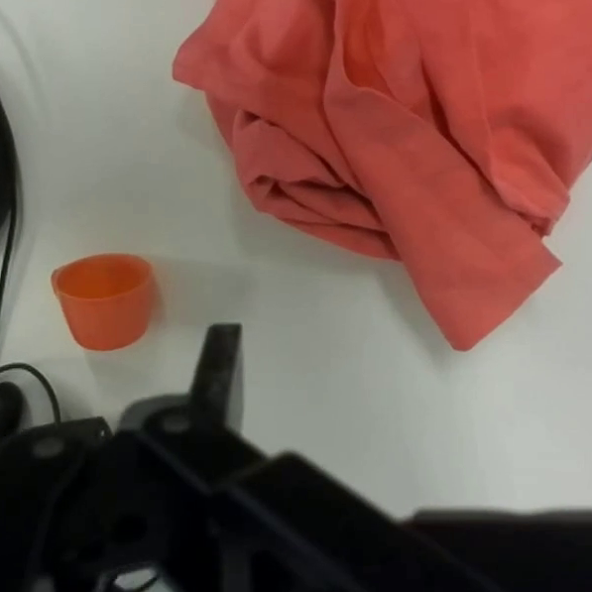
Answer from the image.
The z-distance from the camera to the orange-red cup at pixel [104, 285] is 458 millimetres.
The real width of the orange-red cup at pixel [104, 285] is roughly 54 millimetres.
